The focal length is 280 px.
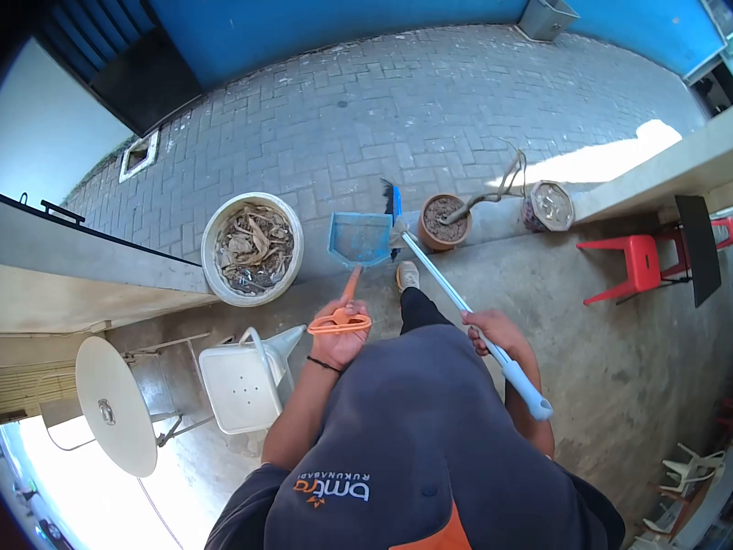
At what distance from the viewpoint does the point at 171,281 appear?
2.865 feet

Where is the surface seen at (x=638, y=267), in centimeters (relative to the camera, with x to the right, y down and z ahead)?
(140.7, -5.1, 96.3)

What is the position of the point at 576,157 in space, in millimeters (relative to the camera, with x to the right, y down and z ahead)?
(1782, -1033, 1786)

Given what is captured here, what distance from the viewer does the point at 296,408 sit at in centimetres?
40.2

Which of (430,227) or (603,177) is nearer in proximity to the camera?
(430,227)

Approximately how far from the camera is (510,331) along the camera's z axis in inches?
16.05

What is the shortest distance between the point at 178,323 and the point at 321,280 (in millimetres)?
968

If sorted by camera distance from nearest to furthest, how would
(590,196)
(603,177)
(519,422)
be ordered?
(519,422), (590,196), (603,177)

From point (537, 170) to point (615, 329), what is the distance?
127.1 cm

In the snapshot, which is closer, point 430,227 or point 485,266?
point 430,227

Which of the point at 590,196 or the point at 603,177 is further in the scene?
the point at 603,177

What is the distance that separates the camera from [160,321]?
58.53 inches

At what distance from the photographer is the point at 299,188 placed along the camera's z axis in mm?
1661

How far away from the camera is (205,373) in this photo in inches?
36.92

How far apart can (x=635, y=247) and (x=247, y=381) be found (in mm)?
1927

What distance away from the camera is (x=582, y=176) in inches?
66.18

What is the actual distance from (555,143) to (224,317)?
2711 mm

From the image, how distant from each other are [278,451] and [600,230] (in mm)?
2056

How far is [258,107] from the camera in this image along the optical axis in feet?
5.659

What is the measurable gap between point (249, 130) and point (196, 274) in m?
1.190

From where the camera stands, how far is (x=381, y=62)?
5.967ft

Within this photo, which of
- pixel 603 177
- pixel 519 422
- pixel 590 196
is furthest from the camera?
pixel 603 177

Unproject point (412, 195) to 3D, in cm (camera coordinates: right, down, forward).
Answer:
(27.6, -48.4, 166.6)
